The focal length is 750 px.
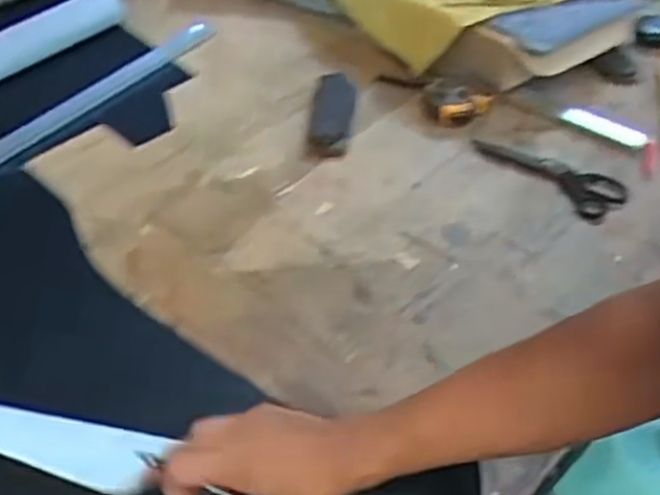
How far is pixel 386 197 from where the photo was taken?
0.931 metres

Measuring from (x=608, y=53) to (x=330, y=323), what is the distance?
1.830ft

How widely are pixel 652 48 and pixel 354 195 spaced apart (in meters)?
0.510

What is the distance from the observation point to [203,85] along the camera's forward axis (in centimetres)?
107.7

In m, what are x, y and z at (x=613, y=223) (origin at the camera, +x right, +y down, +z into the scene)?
(0.338, -0.029, 0.892)

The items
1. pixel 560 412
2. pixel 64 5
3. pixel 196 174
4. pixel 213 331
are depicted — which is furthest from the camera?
pixel 64 5

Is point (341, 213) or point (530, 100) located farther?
point (530, 100)

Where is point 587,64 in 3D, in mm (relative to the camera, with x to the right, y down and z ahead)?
(350, -248, 1019)

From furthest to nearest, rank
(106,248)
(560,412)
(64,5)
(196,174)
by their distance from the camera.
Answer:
1. (64,5)
2. (196,174)
3. (106,248)
4. (560,412)

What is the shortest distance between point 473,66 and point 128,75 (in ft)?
1.564

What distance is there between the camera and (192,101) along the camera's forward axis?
3.489 feet

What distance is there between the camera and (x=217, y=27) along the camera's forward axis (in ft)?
3.771

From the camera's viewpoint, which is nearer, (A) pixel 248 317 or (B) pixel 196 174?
(A) pixel 248 317

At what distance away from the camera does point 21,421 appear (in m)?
0.670

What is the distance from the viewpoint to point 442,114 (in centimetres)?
99.4

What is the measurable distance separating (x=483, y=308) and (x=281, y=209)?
0.273m

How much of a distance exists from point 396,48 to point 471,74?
0.591ft

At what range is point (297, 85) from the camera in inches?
42.14

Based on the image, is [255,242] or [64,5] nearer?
[255,242]

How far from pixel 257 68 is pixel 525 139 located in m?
0.399

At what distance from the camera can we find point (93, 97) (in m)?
1.033

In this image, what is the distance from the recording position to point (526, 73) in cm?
99.7

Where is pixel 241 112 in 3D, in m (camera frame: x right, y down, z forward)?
(-0.126, -0.191, 1.070)
